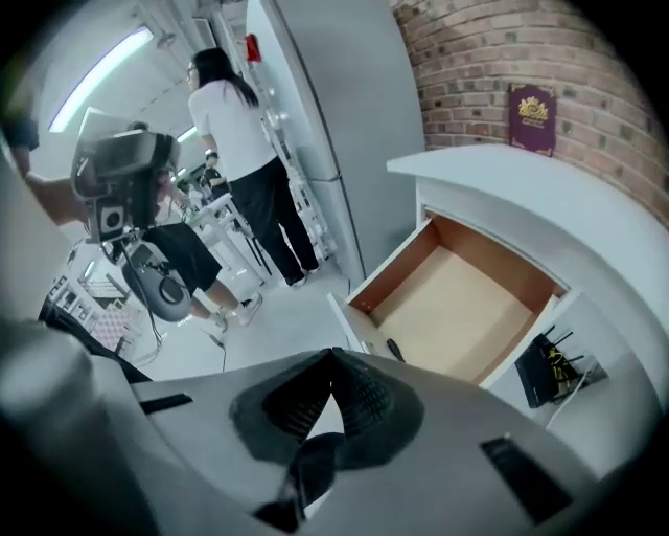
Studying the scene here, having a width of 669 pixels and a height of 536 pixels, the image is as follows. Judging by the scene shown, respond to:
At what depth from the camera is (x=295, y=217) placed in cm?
100.6

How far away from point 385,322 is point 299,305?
0.77 meters

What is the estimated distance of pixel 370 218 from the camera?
709 millimetres

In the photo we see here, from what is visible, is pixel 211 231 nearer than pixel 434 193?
No

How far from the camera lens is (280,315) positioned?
103.8 cm

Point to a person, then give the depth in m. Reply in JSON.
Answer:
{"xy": [235, 135], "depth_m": 0.544}

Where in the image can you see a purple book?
[530, 108]

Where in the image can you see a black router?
(544, 362)

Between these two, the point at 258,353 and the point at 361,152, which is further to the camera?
the point at 258,353

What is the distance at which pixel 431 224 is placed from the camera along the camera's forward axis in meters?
0.32

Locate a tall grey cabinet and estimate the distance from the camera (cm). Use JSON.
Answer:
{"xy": [335, 126], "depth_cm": 43.9}

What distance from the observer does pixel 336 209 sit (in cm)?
64.7

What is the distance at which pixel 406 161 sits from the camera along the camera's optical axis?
9.80 inches

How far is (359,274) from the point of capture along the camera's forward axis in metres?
0.89

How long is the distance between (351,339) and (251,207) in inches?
34.53

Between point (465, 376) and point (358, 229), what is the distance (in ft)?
2.13

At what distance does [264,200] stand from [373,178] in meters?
0.59

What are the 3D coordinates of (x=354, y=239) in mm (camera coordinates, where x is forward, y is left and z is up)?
(746, -102, 139)

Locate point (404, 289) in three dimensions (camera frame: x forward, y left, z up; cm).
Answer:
(39.1, -18.3, -5.5)

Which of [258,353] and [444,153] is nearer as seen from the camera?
[444,153]

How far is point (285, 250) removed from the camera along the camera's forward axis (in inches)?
41.37
